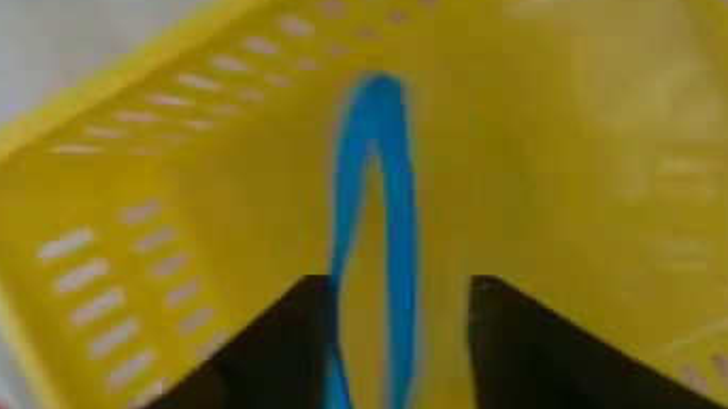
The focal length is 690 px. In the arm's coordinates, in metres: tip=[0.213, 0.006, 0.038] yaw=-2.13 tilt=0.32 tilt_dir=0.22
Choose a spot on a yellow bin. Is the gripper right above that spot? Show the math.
Yellow bin: at (184, 162)
Spot straight below the gripper: (430, 236)
Offset right in the picture ≈ -0.059 m
Offset up in the picture ≈ 0.016 m
Picture right, in the arm's axes = (cos(yaw), sin(yaw)) = (cos(-2.13), sin(-2.13)) = (-0.531, -0.848)
Picture up, in the arm's axes = (-sin(yaw), cos(yaw)) = (0.848, -0.531)
Move = offset right * picture right + offset up * picture up = -0.059 * (-0.531, -0.848) + 0.016 * (0.848, -0.531) = (0.045, 0.042) m
New position = tip + move = (0.213, 0.006) + (0.045, 0.042) = (0.258, 0.048) m
Distance to move = sqrt(0.045^2 + 0.042^2) = 0.062 m
Lined up (within 0.02 m)? 0.062 >= 0.02, so no
